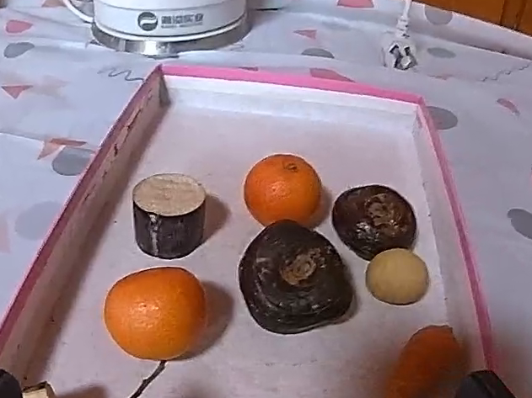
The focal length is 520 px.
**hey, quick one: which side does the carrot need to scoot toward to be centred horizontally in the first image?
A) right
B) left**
B) left

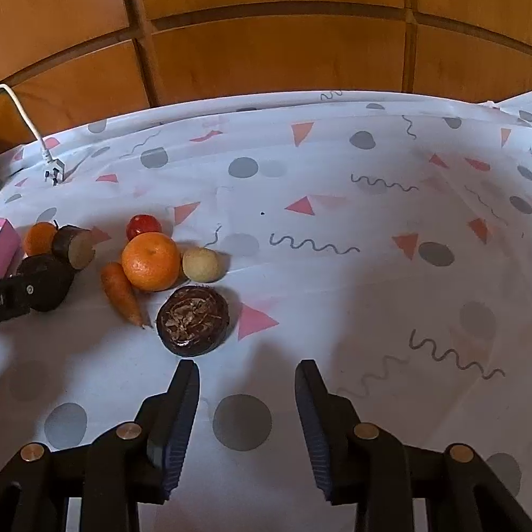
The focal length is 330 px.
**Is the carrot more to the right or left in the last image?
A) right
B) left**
B) left

